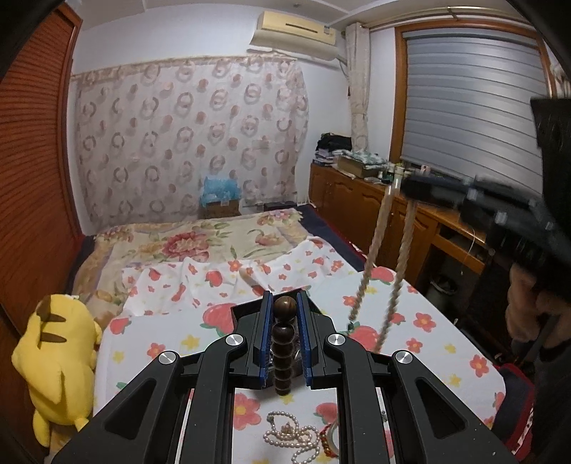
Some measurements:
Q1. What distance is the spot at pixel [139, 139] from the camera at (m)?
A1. About 1.467m

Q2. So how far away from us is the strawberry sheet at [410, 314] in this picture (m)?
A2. About 0.397m

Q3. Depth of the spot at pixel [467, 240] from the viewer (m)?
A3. About 1.040m

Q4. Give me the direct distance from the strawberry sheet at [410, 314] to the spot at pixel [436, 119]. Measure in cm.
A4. About 178.2cm

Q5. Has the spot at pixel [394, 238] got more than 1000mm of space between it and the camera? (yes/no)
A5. Yes

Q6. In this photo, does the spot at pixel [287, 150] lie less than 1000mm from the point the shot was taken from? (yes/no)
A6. No

